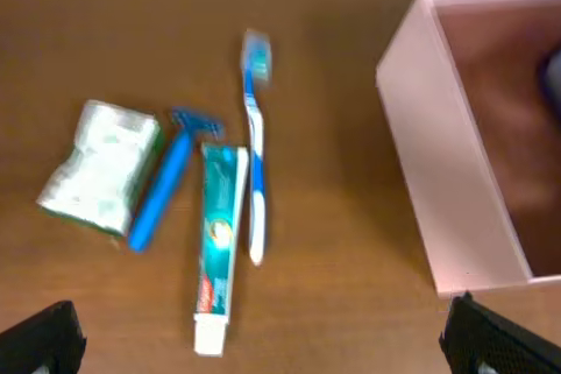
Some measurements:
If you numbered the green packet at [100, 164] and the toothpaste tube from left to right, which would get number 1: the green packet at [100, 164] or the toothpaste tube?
the green packet

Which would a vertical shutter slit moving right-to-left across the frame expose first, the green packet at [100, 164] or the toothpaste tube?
the toothpaste tube

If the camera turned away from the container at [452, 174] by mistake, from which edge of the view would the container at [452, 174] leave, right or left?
right

